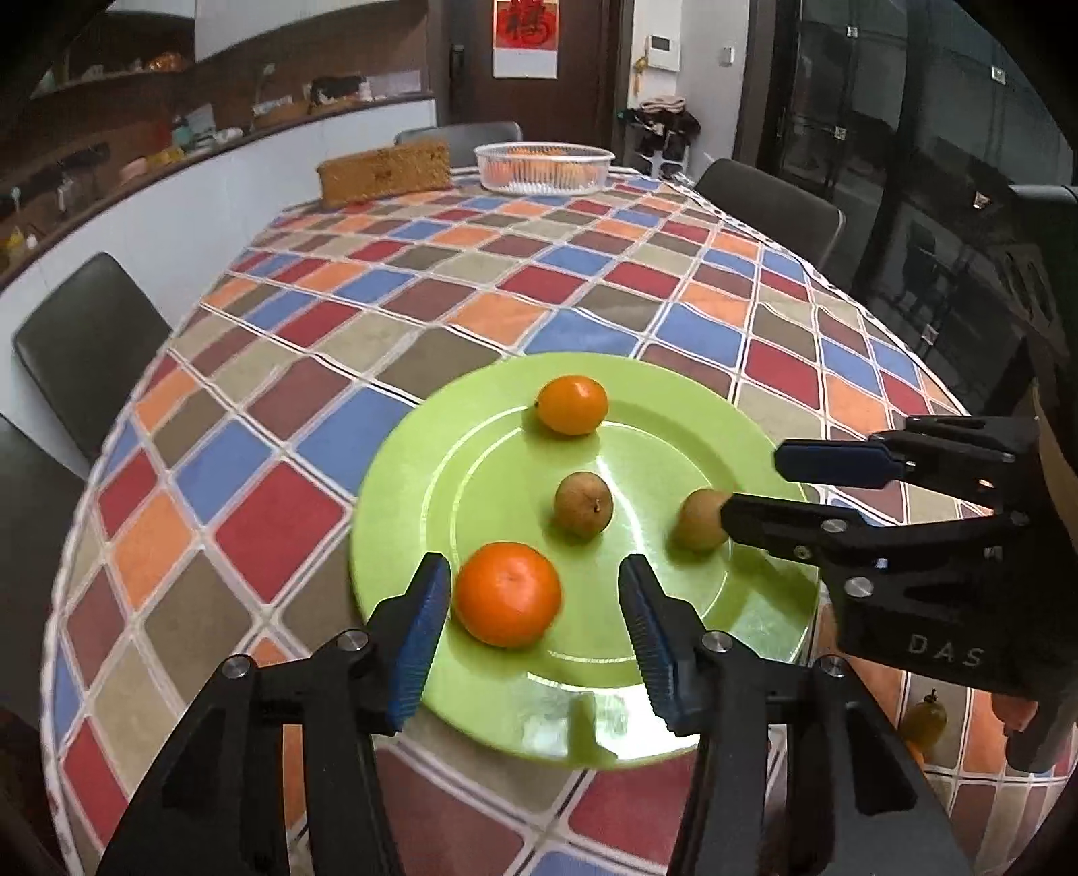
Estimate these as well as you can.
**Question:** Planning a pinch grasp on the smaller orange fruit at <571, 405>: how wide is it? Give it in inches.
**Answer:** Roughly 1.5 in.

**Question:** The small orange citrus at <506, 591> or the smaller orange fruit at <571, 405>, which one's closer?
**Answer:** The small orange citrus.

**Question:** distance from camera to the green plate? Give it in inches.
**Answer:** Roughly 8.1 in.

